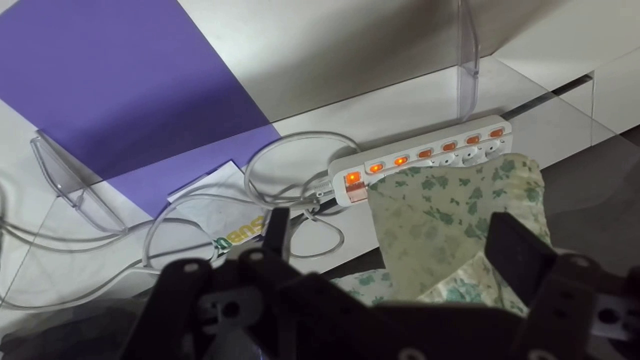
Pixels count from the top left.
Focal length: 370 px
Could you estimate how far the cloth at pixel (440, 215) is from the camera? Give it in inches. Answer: 13.3 inches
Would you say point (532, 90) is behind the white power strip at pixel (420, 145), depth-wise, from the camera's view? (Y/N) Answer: N
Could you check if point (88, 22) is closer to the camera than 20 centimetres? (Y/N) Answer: N
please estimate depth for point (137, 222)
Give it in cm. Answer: 61.4 centimetres
